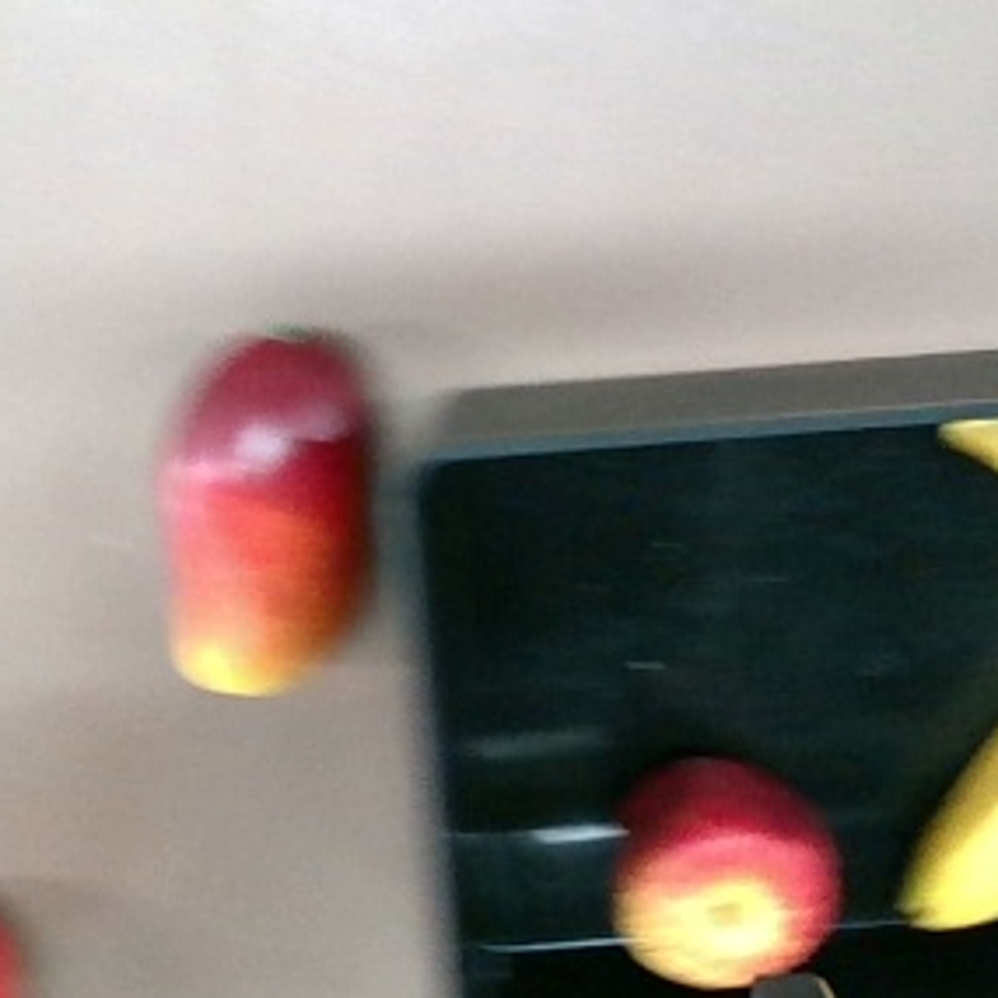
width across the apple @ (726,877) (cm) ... 7.4
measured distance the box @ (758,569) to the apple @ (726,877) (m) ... 0.104
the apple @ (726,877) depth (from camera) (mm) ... 443
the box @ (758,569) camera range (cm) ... 47.1
